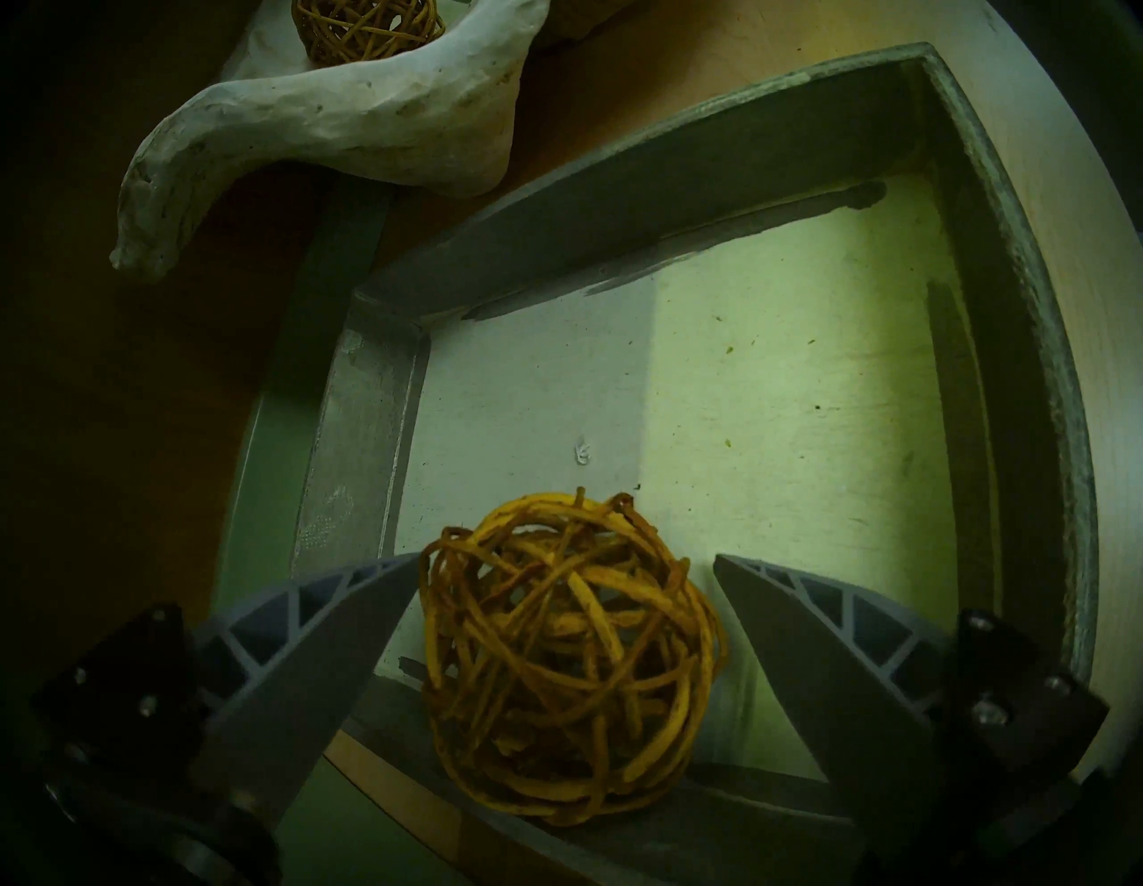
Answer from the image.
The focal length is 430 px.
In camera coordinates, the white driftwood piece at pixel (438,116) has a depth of 12.5 centimeters.
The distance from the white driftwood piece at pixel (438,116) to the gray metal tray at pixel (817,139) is 12.0 centimeters.
